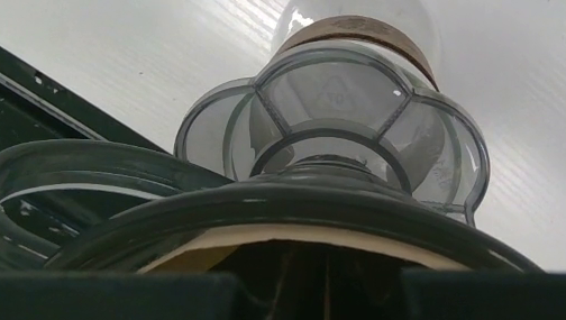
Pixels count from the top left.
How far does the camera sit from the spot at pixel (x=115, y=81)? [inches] 11.8
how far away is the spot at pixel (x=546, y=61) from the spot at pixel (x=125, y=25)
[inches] 9.3
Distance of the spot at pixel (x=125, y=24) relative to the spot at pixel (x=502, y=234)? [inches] 10.4
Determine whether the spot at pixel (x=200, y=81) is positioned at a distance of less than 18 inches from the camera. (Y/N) Y
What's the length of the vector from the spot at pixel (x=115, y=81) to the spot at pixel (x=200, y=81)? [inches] 2.1
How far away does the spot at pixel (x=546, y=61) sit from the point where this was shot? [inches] 9.7
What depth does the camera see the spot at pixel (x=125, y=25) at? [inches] 11.1
